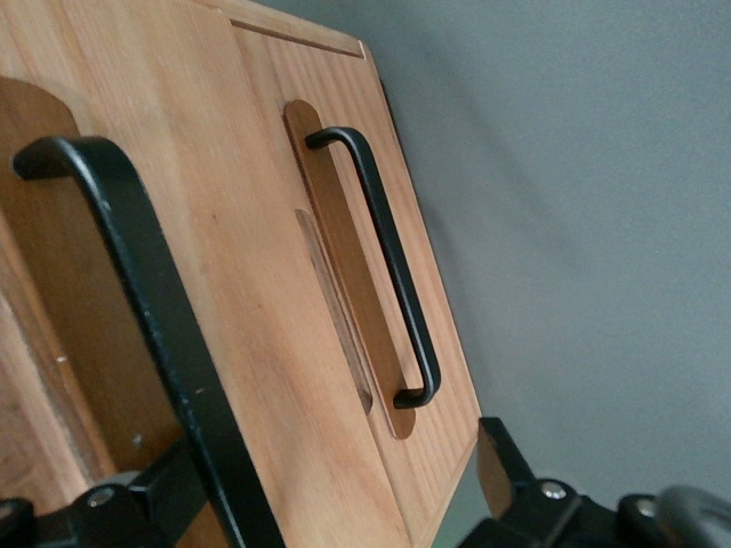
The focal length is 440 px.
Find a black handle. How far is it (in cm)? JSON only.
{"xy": [103, 170], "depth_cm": 10.0}
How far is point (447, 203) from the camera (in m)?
0.360
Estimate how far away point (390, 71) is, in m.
0.349
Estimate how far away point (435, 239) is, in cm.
37.5
